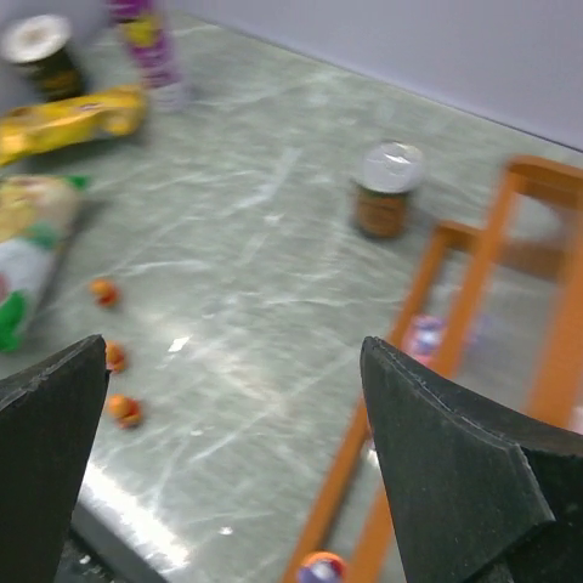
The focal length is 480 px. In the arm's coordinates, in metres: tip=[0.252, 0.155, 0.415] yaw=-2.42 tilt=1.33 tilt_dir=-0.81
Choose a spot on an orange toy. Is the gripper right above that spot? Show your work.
Orange toy: pixel (125, 409)
Spot straight below the gripper: (307, 472)
Gap right in the image ≈ -0.198 m
Gap up in the image ≈ 0.064 m
Image right, in the arm's axes = (cos(yaw), sin(yaw)) = (cos(-2.42), sin(-2.42)) = (-0.751, -0.661)
Image up, in the arm's axes = (-sin(yaw), cos(yaw)) = (0.661, -0.751)
Move = gap right × image right + gap up × image up = -0.198 × (-0.751, -0.661) + 0.064 × (0.661, -0.751) = (0.191, 0.083) m
New position = tip + move = (0.252, 0.155) + (0.191, 0.083) = (0.443, 0.238) m
Distance to move = √(0.191² + 0.083²) = 0.208 m
Lined up (within 0.02 m)? 0.208 ≥ 0.02, so no
